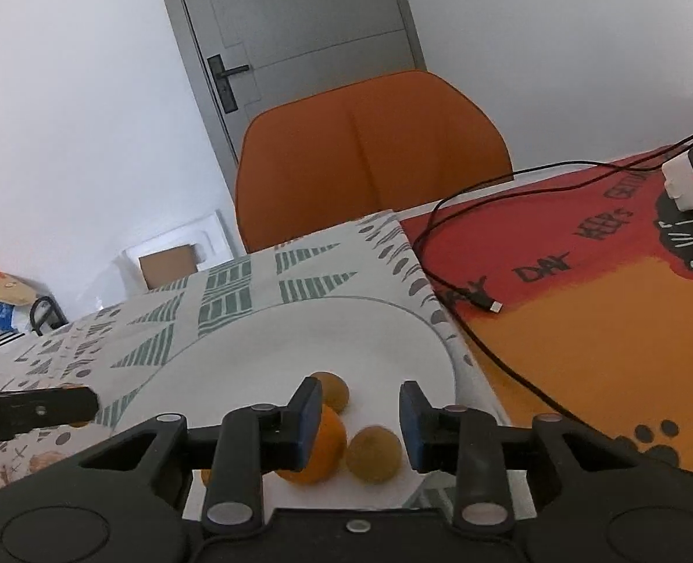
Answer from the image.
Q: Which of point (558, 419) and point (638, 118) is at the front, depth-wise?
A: point (558, 419)
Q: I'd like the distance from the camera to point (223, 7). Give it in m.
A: about 1.36 m
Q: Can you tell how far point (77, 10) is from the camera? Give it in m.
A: about 1.24 m
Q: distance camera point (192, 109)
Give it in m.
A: about 1.52 m
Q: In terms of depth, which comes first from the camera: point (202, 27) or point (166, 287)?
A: point (166, 287)
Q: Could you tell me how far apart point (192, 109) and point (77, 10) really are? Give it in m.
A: about 0.71 m
